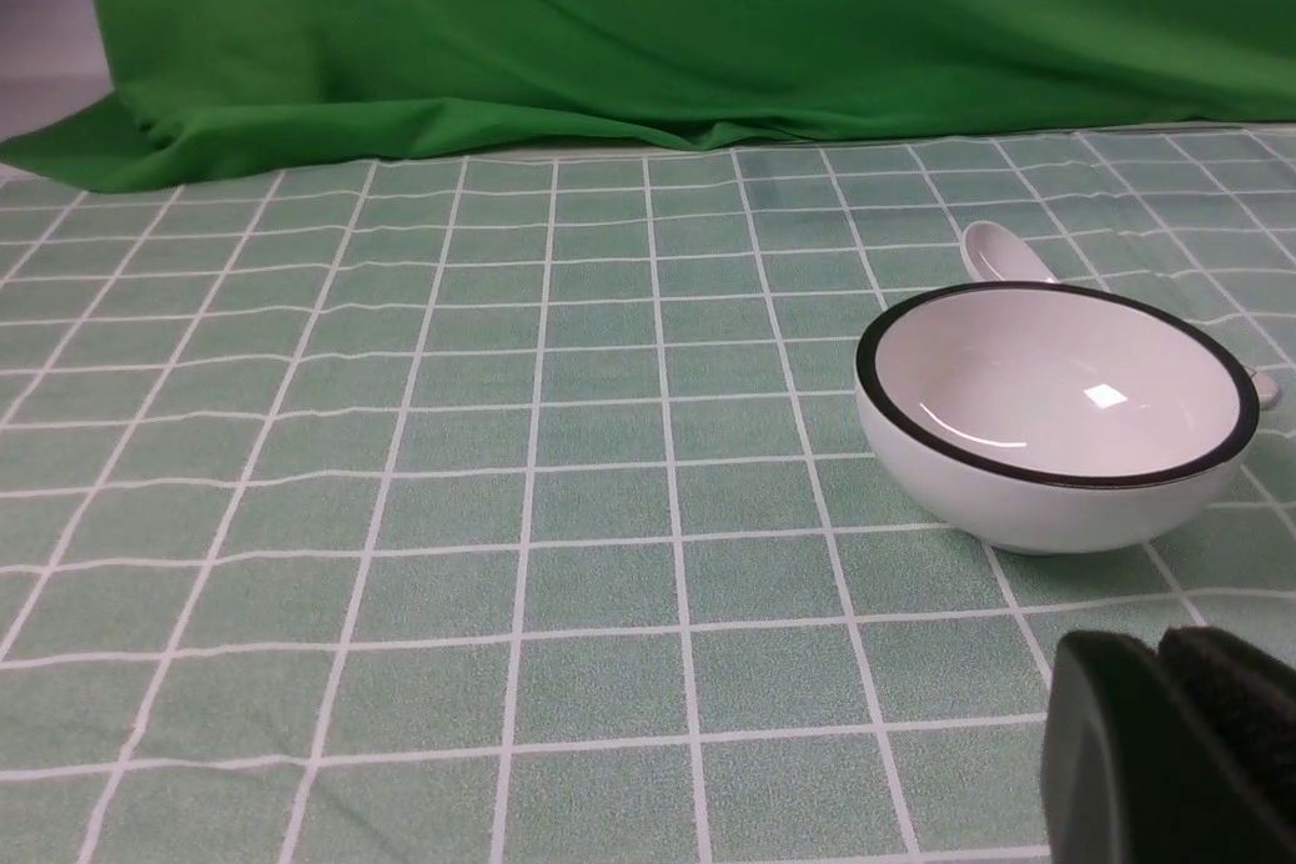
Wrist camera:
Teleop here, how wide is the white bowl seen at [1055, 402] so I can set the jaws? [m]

0.106

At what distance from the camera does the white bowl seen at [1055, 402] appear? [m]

0.364

